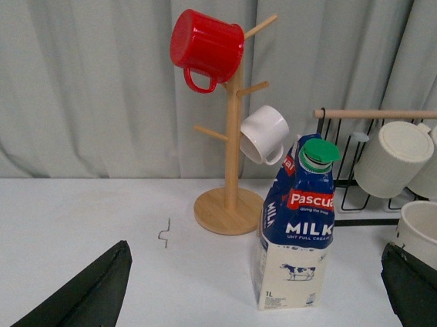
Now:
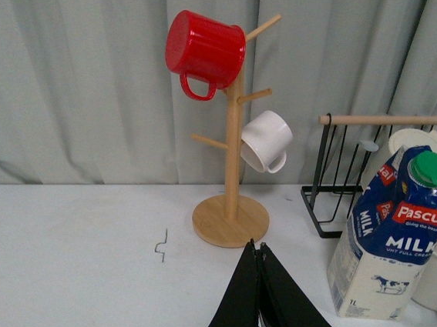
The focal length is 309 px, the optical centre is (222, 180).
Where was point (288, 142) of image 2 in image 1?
[285, 135]
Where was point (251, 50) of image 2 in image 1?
[250, 48]
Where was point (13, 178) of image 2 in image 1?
[22, 171]
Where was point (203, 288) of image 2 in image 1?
[204, 271]
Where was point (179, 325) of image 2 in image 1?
[182, 303]
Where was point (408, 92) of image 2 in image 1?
[399, 89]
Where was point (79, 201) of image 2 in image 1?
[85, 194]
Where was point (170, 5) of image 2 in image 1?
[174, 6]
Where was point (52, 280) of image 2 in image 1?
[61, 264]
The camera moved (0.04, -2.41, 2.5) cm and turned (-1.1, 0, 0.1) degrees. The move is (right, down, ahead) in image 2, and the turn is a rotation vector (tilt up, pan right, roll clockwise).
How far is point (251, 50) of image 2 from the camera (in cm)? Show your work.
In image 1: (250, 48)
Lens distortion: small
With the camera's turn undone = (250, 48) rotated by (1.1, 0, -0.1) degrees = (250, 41)
Parallax in y = 41 - 50 = -9 px, too small to triangulate
Depth by eye ≈ 44.3 cm
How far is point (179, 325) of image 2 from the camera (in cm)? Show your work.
In image 1: (182, 303)
Lens distortion: small
With the camera's turn undone = (182, 303) rotated by (1.1, 0, -0.1) degrees = (183, 296)
Parallax in y = 296 - 325 = -29 px
Pixels from centre = 296 - 180 = 116 px
Depth = (focal length · move down - pixels from centre · move ahead) / parallax = (309 · (-2.41) - 116 · 2.5) / (-29) = (-744.69 - 290) / (-29) = -1034.69 / (-29) = 35.7 cm
